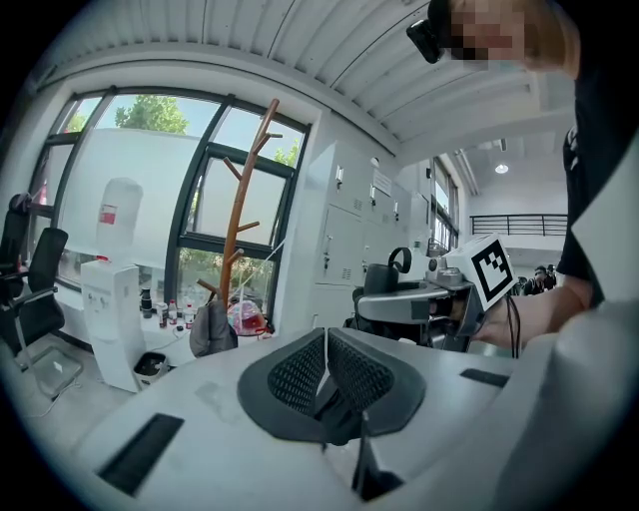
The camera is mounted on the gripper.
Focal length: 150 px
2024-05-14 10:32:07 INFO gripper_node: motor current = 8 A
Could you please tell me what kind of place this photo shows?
It shows a bright indoor room, like an office or workspace, with large windows and white lockers.
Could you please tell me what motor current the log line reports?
The log line reports a motor current of 8 A.
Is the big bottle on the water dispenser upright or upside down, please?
It is upside down, with its neck in the top of the dispenser.
What's the depth to the spot at pixel [294, 149]? (Unit: m) Reply in plain English.
As far as I can tell, the spot at pixel [294, 149] is 1.44 m from the camera.
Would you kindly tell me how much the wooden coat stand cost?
Can't tell its price from the photo.
